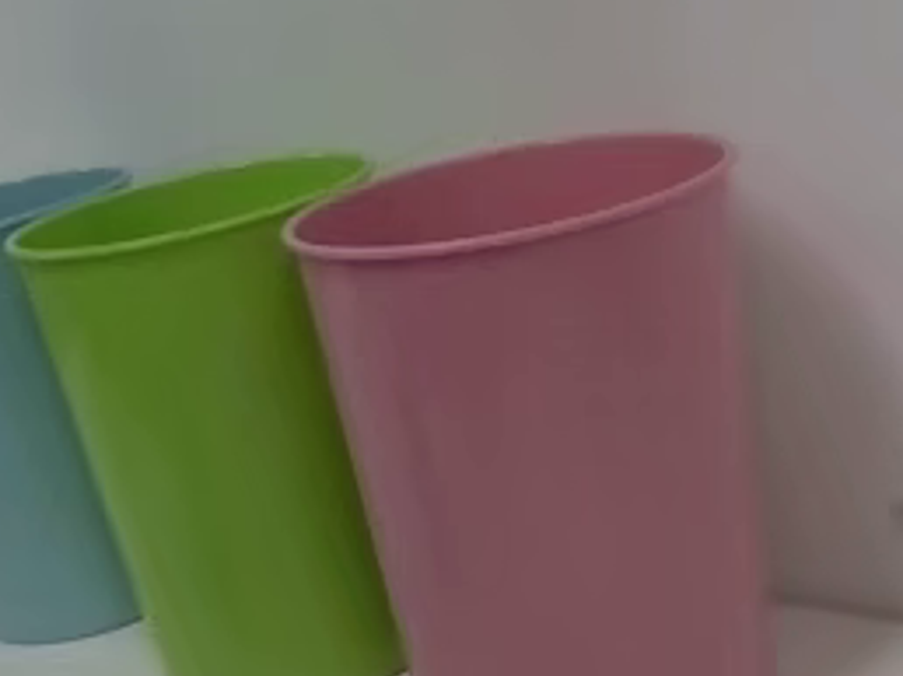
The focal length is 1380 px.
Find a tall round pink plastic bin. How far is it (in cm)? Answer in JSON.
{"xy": [547, 422], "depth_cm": 45.1}
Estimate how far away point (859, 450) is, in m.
0.574
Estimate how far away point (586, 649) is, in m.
0.491
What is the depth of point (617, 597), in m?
0.482
